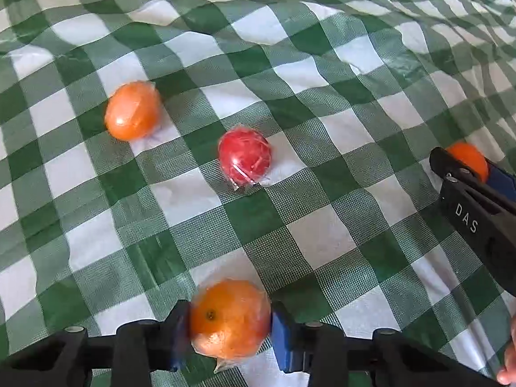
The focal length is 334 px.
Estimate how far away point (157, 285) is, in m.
0.175
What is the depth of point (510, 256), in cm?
10.7
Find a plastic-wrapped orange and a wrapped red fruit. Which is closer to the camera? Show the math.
Plastic-wrapped orange: at (229, 319), depth ≈ 12.7 cm
Wrapped red fruit: at (245, 157), depth ≈ 18.2 cm
Compare the depths: 12.7 < 18.2
Closer to the camera: plastic-wrapped orange
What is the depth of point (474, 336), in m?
0.164
